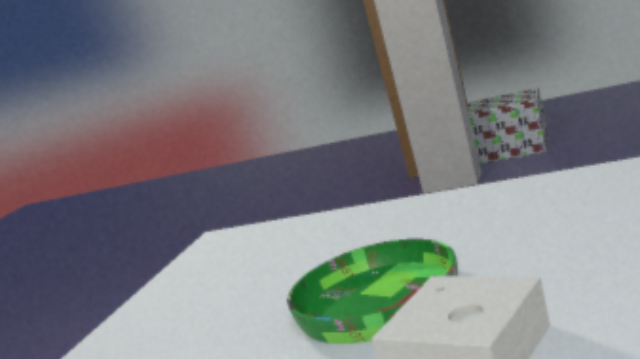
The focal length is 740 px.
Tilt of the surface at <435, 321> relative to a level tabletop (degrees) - 0 deg
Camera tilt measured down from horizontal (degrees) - 14 deg
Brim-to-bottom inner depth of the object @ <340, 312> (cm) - 1.6 centimeters
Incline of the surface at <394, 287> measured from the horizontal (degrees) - 0 deg
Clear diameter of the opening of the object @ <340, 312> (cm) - 10.7 centimeters
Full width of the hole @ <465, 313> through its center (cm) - 1.8 centimeters
